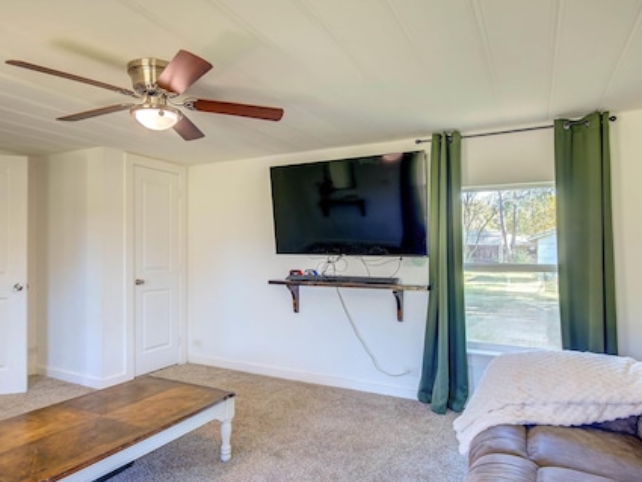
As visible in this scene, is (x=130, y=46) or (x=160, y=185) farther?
(x=160, y=185)

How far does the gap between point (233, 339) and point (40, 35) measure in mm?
3303

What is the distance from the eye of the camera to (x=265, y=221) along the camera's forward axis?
441 centimetres

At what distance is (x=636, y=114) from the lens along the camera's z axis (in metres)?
3.17

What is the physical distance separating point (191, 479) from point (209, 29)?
2.20 meters

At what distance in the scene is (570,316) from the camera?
317 cm

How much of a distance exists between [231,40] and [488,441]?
1982 millimetres

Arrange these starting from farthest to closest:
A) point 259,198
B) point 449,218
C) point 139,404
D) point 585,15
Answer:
point 259,198 > point 449,218 > point 139,404 > point 585,15

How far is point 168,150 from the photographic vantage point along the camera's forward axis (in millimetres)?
4062

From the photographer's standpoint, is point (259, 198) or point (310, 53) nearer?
point (310, 53)

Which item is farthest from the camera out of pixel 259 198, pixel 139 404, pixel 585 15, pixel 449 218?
pixel 259 198

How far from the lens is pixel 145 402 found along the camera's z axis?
2.43m

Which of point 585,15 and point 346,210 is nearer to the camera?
point 585,15

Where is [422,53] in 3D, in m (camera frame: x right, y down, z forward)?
(0.46, -0.86, 2.17)

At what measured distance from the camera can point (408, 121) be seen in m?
3.31

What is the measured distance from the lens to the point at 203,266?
15.6ft

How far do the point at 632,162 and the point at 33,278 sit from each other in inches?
198

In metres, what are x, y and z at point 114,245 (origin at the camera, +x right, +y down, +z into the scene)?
(-1.85, 0.04, 4.01)

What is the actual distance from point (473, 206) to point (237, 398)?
2415 millimetres

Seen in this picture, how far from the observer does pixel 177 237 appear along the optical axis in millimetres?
4709

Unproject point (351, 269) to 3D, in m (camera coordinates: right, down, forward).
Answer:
(0.25, 0.25, 4.06)

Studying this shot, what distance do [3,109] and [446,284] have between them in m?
3.21

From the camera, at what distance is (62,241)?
163 inches
